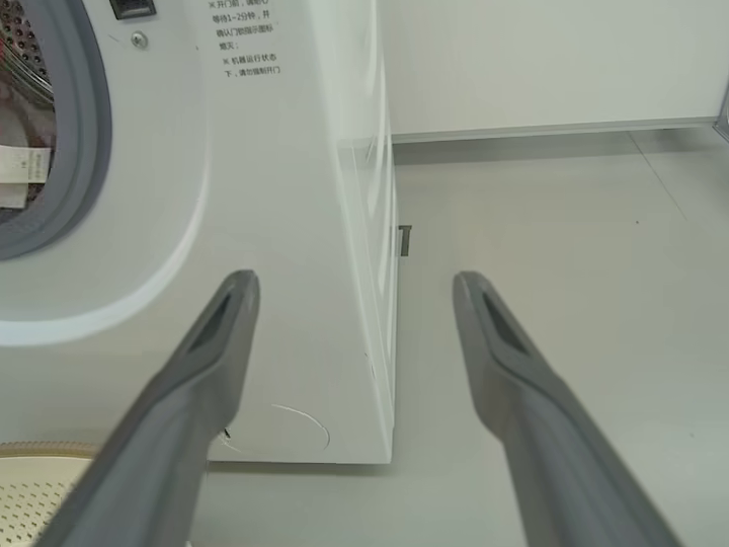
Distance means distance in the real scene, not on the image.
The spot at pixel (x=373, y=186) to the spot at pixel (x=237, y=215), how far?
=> 0.150 metres.
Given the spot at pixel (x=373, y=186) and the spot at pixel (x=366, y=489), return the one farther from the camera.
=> The spot at pixel (x=366, y=489).
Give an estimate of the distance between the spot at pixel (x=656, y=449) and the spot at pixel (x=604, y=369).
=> 0.096 metres.
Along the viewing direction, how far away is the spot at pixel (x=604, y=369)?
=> 0.572 metres.
